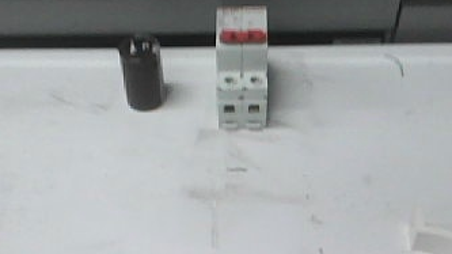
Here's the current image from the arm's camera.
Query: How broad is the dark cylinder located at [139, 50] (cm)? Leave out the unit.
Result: 2.7
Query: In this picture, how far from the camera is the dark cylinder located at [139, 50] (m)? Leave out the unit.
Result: 0.470
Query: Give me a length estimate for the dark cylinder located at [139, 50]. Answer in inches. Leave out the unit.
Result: 2.1
